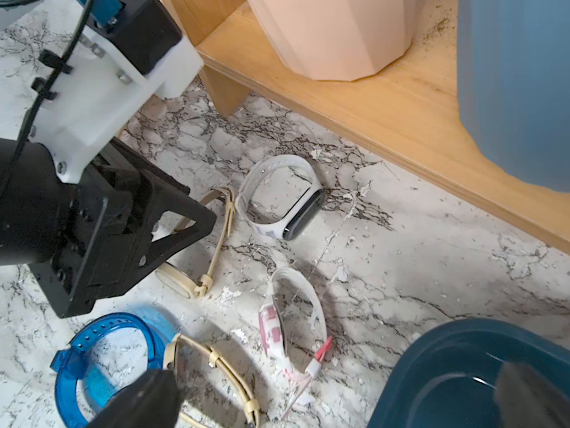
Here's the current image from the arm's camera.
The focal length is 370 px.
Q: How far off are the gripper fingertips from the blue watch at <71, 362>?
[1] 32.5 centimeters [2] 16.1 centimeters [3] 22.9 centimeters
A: 3
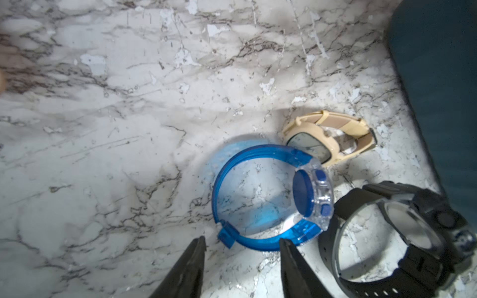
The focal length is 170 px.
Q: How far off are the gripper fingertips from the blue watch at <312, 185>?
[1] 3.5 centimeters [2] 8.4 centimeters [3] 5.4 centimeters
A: 3
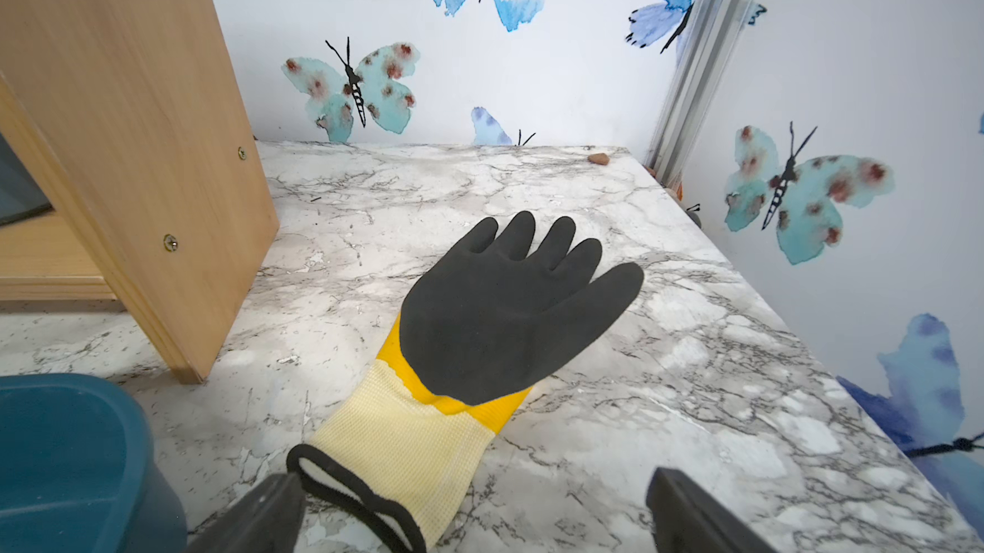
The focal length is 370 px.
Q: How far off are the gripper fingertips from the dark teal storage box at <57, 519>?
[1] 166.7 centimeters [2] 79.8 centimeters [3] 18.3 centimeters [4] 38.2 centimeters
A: 3
